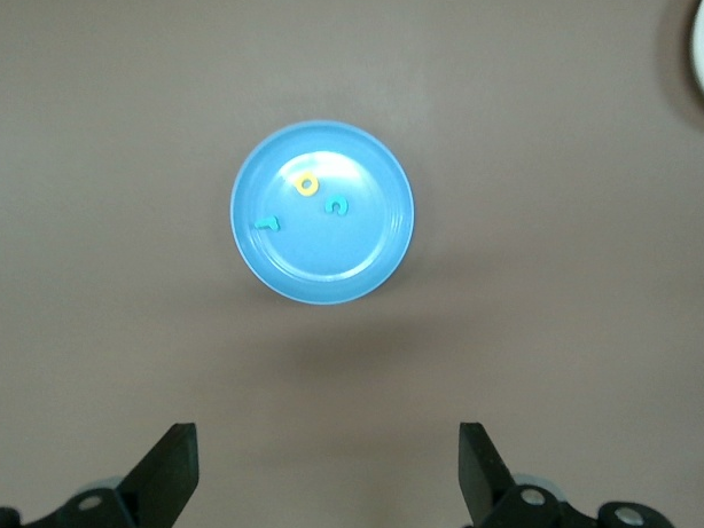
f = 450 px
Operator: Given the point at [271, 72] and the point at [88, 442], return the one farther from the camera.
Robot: The point at [88, 442].
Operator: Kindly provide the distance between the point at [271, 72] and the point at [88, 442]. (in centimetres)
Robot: 49.5 cm.
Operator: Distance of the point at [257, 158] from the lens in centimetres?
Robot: 47.3 cm.
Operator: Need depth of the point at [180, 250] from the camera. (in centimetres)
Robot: 50.9 cm.
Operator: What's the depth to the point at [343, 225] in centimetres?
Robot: 50.0 cm.
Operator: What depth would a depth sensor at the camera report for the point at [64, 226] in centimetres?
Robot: 50.3 cm.
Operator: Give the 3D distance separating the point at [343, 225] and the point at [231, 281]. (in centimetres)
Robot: 14.6 cm.
